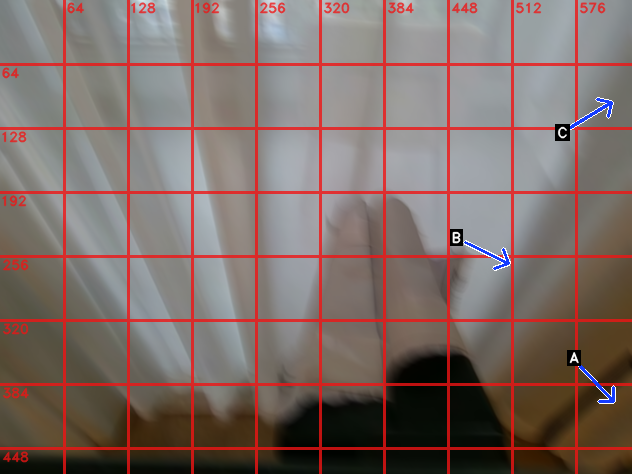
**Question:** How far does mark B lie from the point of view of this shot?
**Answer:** Around 75.8 centimeters

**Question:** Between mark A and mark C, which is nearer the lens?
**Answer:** Mark C

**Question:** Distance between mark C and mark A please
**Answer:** Around 54.9 centimeters

